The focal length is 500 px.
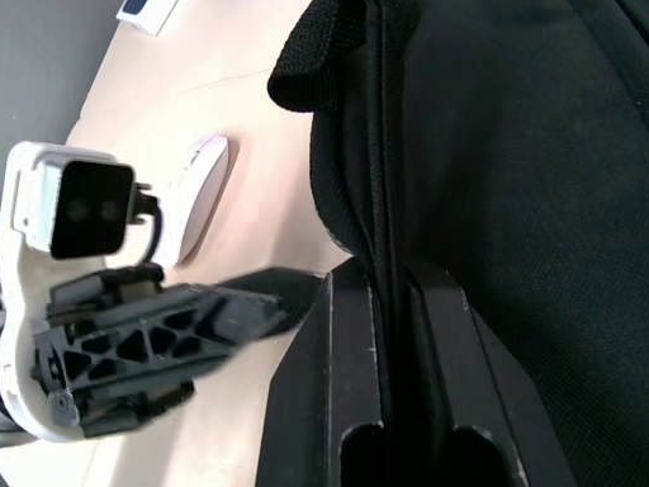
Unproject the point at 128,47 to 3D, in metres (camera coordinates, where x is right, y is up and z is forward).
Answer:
(-0.258, 0.258, 0.638)

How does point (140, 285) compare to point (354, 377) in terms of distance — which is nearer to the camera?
point (354, 377)

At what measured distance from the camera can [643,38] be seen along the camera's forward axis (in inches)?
5.51

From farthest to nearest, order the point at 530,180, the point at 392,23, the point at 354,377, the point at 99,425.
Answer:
1. the point at 99,425
2. the point at 530,180
3. the point at 392,23
4. the point at 354,377

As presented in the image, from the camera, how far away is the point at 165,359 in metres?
0.15

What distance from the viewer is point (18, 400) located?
0.602 ft

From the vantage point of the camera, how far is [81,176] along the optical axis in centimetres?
19.7

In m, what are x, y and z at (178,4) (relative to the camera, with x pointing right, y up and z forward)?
(-0.176, 0.287, 0.579)

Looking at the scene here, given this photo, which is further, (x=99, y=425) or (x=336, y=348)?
(x=99, y=425)

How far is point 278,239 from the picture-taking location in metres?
0.31

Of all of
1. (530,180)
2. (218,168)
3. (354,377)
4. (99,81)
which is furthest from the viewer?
(99,81)

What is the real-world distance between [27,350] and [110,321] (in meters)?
0.05

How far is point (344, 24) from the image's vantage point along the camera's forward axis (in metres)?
0.10

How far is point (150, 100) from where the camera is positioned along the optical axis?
0.52 m

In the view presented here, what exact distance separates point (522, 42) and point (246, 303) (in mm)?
123

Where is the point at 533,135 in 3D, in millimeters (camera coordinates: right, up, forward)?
(59, 30, 139)

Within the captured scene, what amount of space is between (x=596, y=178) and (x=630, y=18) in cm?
6.0

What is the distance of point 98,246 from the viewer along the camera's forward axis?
8.37 inches

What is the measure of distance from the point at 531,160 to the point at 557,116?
0.057ft

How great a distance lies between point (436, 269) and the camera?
0.08m

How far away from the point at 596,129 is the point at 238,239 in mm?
240

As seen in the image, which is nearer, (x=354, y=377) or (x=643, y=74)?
(x=354, y=377)
